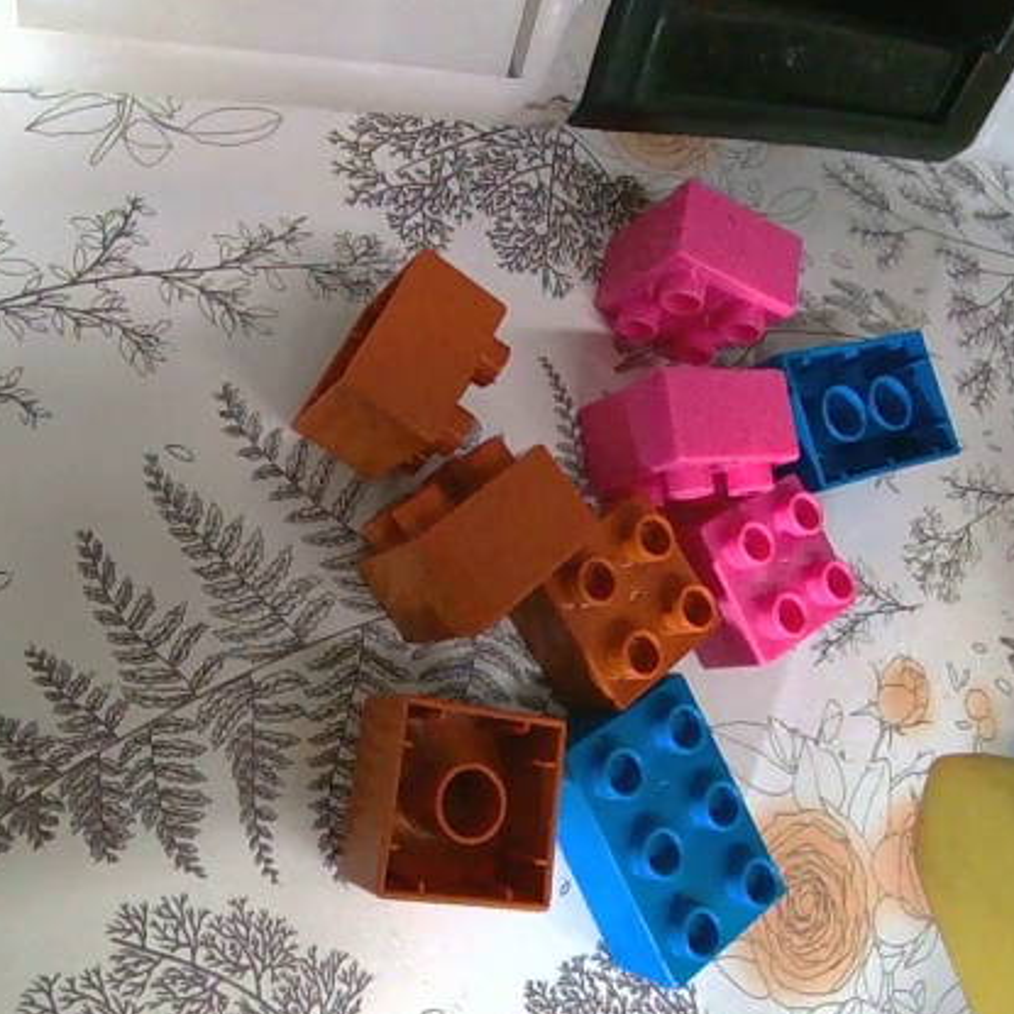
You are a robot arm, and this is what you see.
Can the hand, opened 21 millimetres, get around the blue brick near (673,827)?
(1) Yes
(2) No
2
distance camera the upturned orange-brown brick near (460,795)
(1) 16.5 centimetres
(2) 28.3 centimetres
1
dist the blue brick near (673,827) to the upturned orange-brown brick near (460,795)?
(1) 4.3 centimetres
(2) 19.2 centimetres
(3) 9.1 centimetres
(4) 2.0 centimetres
1
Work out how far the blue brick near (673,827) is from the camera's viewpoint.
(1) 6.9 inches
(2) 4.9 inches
1
